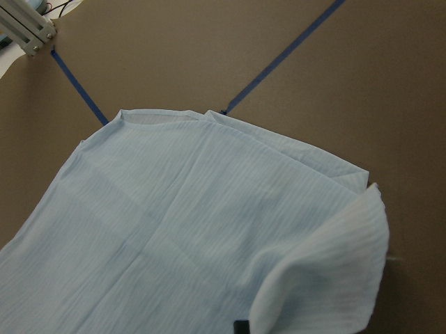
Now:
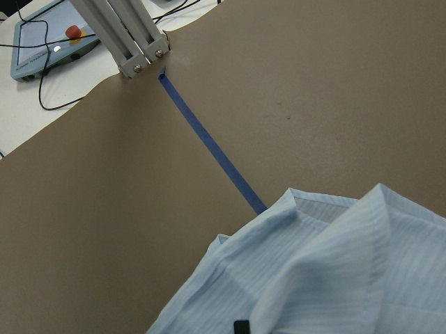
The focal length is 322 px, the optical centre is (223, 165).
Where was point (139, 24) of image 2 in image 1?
[28, 17]
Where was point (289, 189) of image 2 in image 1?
[120, 110]
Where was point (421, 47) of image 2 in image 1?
[196, 15]
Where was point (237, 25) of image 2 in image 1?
[100, 10]
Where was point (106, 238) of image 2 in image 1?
[23, 156]
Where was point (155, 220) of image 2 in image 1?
[50, 140]
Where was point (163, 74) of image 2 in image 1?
[53, 50]
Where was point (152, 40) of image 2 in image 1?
[42, 27]
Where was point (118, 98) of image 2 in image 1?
[26, 71]
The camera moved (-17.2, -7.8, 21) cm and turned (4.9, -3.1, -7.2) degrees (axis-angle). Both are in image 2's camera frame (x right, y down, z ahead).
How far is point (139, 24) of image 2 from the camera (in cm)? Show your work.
In image 1: (28, 17)
Lens distortion: small
With the camera's turn undone = (28, 17) rotated by (-4.9, 3.1, 7.2) degrees = (74, 32)
Shift in x = 74 - 139 = -65 px
Pixels from centre = 74 - 223 = -149 px
Depth = (focal length · move right - pixels from centre · move ahead) / shift = (322 · (-17.2) - (-149) · 21) / (-65) = (-5538.4 - (-3129)) / (-65) = -2409.4 / (-65) = 37.1 cm
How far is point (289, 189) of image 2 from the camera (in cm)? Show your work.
In image 1: (120, 110)
Lens distortion: small
With the camera's turn undone = (120, 110) rotated by (-4.9, 3.1, 7.2) degrees = (146, 128)
Shift in x = 146 - 289 = -143 px
Pixels from centre = 146 - 223 = -77 px
Depth = (focal length · move right - pixels from centre · move ahead) / shift = (322 · (-17.2) - (-77) · 21) / (-143) = (-5538.4 - (-1617)) / (-143) = -3921.4 / (-143) = 27.4 cm
